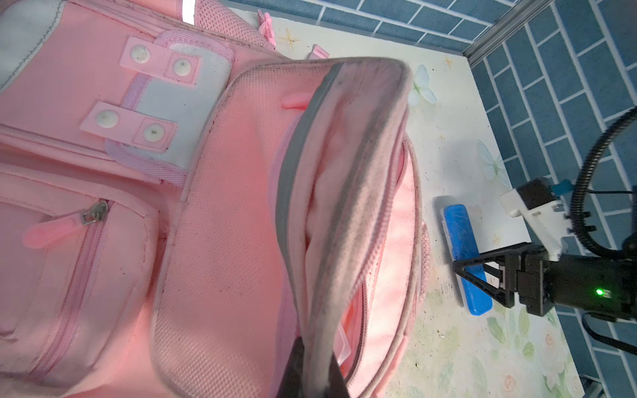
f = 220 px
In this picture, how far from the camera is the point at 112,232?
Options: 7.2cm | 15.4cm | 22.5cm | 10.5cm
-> 15.4cm
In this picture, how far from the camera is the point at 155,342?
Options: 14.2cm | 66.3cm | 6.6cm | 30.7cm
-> 14.2cm
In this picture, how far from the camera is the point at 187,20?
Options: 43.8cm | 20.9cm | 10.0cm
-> 20.9cm
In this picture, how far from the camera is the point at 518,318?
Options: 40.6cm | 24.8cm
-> 40.6cm
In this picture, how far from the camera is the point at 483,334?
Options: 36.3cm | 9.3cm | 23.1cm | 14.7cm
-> 36.3cm
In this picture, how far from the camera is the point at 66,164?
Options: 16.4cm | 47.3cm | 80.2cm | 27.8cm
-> 16.4cm
